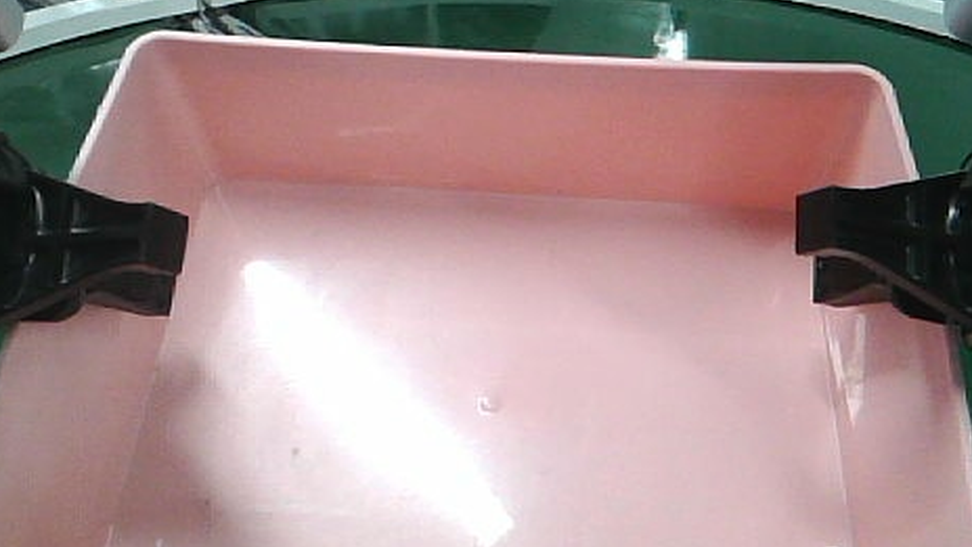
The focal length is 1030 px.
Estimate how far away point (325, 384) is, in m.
0.453
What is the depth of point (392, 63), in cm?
44.0
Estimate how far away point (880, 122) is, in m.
0.429
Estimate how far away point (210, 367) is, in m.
0.460
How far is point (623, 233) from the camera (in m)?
0.501
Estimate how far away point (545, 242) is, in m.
0.498
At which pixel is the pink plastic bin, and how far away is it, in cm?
(474, 363), 45.9 cm
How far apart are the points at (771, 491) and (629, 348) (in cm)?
8.5
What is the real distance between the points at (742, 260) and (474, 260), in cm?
12.8
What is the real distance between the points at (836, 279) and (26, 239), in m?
0.298
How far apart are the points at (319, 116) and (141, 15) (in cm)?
122.0
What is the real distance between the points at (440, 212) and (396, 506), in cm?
14.6
